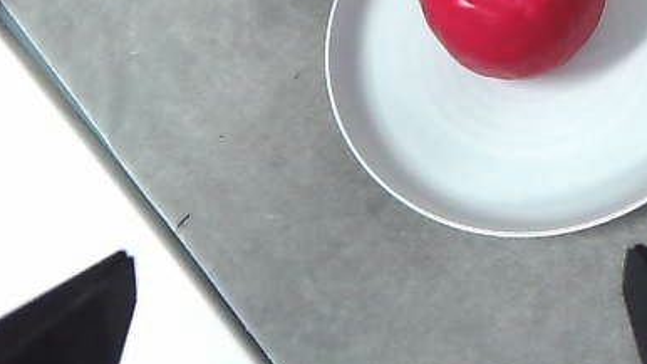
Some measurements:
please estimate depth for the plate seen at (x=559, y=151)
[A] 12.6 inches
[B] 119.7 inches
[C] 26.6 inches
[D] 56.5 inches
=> A
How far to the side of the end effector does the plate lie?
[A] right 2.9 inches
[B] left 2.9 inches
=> A
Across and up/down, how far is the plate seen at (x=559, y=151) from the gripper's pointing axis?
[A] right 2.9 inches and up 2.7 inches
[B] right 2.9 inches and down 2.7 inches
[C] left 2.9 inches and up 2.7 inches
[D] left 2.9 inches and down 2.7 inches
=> B
